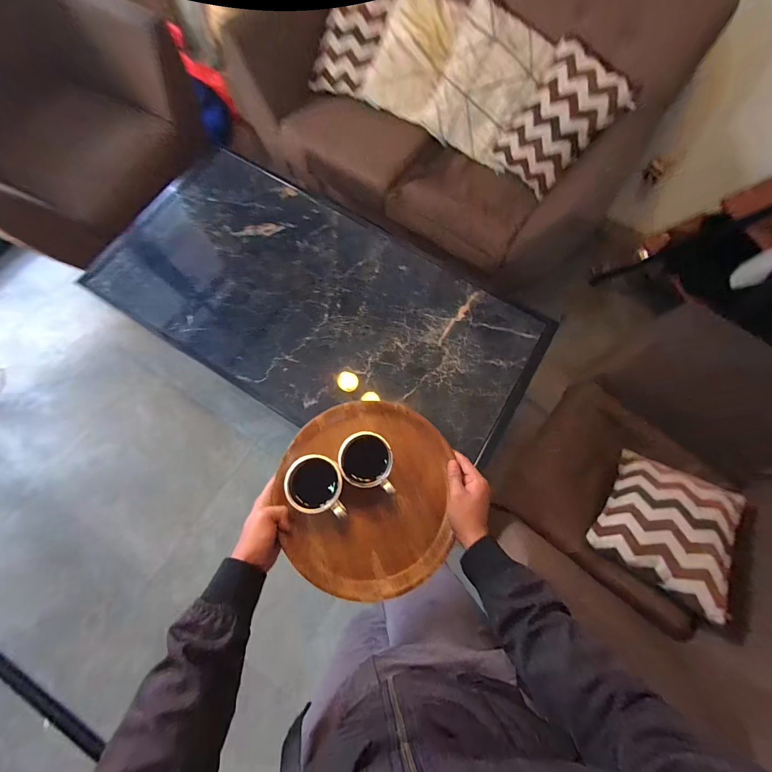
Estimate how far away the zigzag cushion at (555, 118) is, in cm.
107.9
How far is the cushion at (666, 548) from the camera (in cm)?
87.1
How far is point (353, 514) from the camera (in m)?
0.496
